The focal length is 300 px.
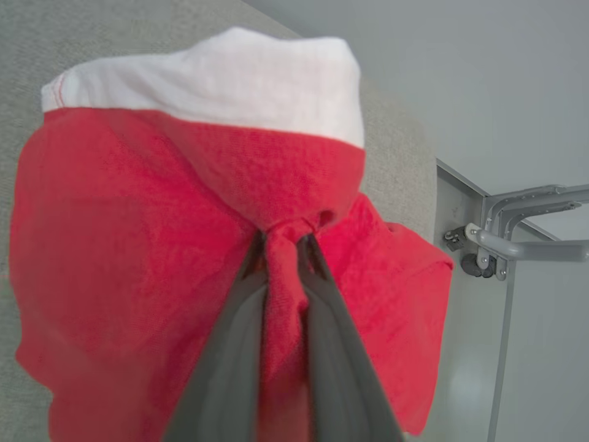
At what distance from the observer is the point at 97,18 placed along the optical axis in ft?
0.61

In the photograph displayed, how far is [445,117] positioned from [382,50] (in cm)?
21.8

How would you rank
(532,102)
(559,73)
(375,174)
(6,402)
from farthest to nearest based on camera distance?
(532,102) > (559,73) > (375,174) > (6,402)

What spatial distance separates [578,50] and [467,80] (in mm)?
155

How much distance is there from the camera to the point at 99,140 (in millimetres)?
118

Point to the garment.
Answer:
(153, 245)

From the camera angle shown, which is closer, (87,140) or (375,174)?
(87,140)

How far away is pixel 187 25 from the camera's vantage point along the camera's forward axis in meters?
0.21

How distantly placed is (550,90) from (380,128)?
1.438 ft

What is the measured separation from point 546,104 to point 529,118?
0.04m

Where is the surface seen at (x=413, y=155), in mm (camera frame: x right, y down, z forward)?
(125, -70, 319)

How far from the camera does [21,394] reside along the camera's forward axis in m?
0.14

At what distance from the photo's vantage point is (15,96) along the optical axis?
6.13 inches

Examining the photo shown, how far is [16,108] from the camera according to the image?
155 millimetres

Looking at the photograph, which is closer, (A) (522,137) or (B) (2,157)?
(B) (2,157)

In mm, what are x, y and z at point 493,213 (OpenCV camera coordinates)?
(509, -19, 773)

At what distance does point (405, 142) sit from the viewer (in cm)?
31.7

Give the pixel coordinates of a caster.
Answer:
(478, 260)

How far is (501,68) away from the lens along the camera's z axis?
1.641ft
